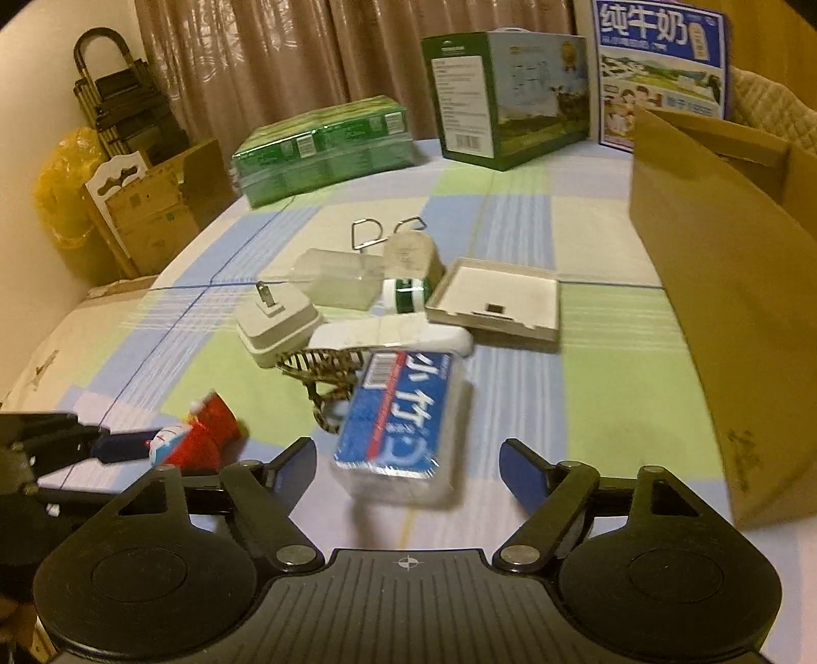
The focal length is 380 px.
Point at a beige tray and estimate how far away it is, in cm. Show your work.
Position in the image: (506, 298)
Edges: (437, 287), (559, 308)
Span in pixels = sqrt((559 - 437)**2 + (308 - 287)**2) = 124 px
Actual span ~ 9.0 cm
Depth = focal length * actual span / span in pixels = 380 * 9.0 / 124 = 27.6 cm
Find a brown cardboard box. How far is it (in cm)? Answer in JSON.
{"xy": [166, 208], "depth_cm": 97.7}
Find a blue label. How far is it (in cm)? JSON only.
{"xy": [392, 425], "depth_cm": 18.3}
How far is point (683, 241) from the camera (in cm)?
21.1
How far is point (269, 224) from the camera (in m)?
0.478
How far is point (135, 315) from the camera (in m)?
0.388
